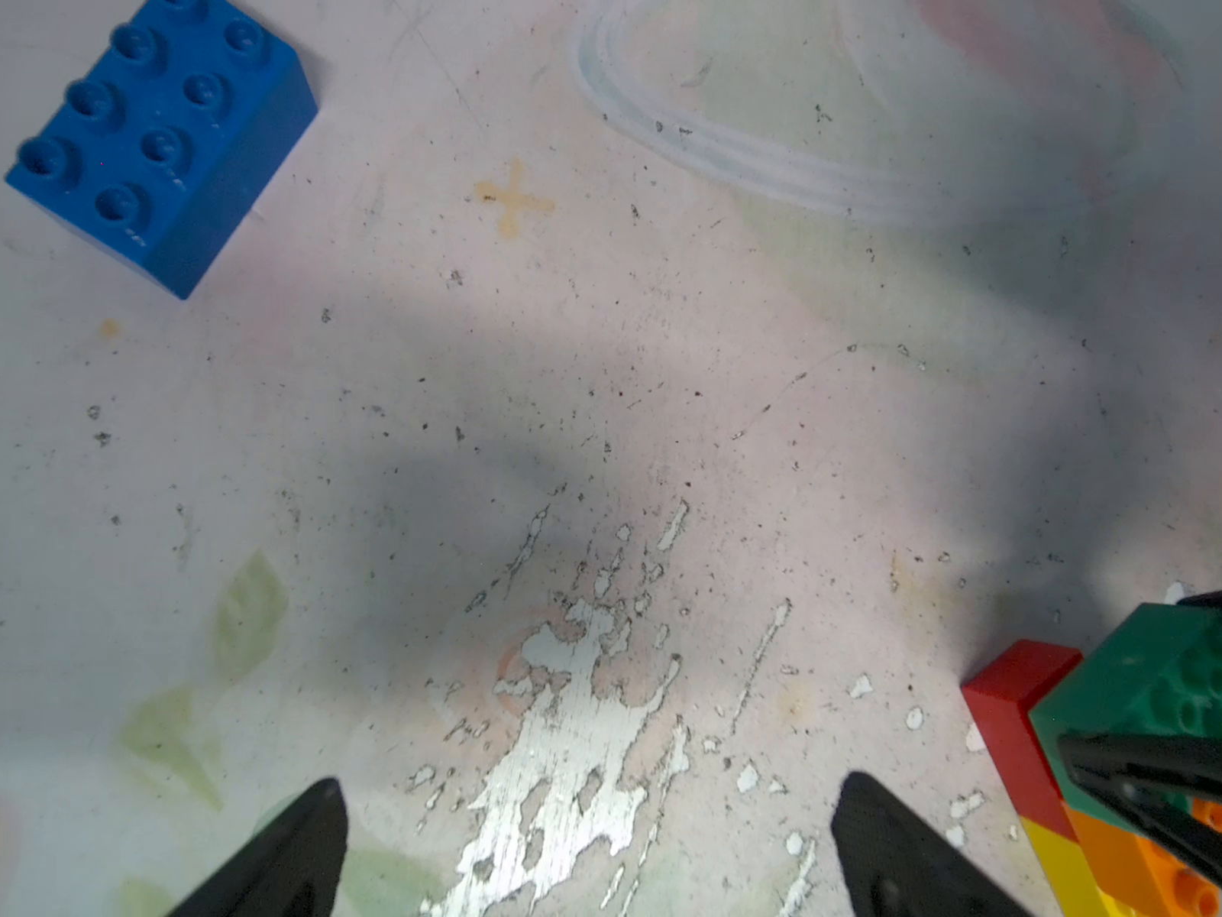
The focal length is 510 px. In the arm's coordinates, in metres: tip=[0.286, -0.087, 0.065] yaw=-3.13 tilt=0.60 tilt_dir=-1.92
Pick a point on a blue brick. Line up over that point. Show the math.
Blue brick: pixel (161, 135)
Spot straight below the gripper: (545, 693)
Offset right in the image ≈ -0.093 m
Offset up in the image ≈ 0.130 m
Image right, in the arm's axes = (cos(yaw), sin(yaw)) = (cos(-3.13), sin(-3.13)) = (-1.000, -0.012)
Image up, in the arm's axes = (-sin(yaw), cos(yaw)) = (0.012, -1.000)
Move = offset right * image right + offset up * image up = -0.093 * (-1.000, -0.012) + 0.130 * (0.012, -1.000) = (0.095, -0.129) m
Goal = tip + move = (0.286, -0.087) + (0.095, -0.129) = (0.381, -0.216) m
Distance to move = sqrt(0.095^2 + (-0.129)^2) = 0.160 m
Lined up before moving (within 0.02 m)? 0.160 >= 0.02, so no
